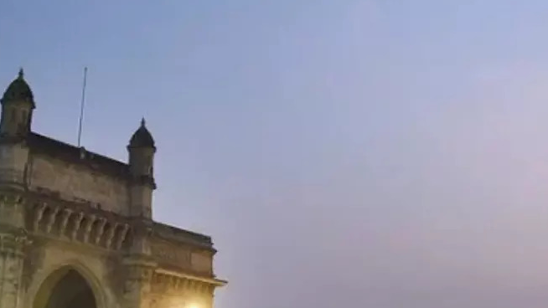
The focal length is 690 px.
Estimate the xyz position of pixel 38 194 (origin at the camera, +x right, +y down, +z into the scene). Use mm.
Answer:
(-13793, 2410, 40630)

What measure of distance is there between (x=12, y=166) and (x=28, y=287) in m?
6.92

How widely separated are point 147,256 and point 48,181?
8.20 meters

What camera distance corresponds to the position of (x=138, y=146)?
161 feet

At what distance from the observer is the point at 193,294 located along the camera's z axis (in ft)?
167

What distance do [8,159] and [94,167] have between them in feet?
22.3

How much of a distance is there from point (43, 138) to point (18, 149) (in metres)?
2.16

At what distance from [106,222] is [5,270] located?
809 centimetres

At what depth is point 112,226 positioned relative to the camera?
45.0 meters

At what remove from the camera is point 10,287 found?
37619 mm

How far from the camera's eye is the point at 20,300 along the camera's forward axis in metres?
38.1

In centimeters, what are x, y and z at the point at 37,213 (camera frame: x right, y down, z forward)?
(-1385, 349, 4059)

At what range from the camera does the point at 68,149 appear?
145 feet

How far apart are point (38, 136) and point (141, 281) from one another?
11297mm

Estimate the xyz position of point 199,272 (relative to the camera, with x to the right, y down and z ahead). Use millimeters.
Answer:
(-5622, 9005, 52091)

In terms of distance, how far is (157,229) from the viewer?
49757 mm

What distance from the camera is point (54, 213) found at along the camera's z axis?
41.3 meters

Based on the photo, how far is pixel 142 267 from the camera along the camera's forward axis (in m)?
45.5
